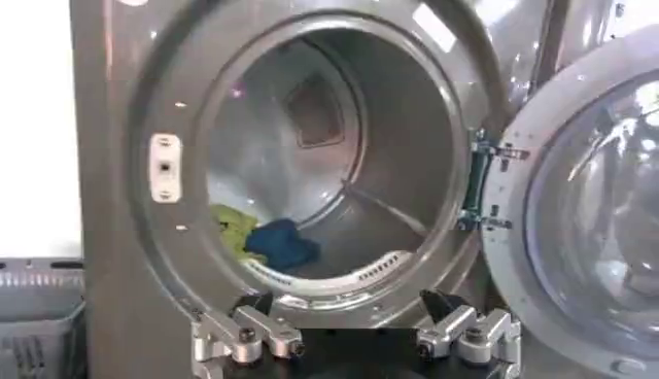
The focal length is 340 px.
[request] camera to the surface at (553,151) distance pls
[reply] Around 0.177 m
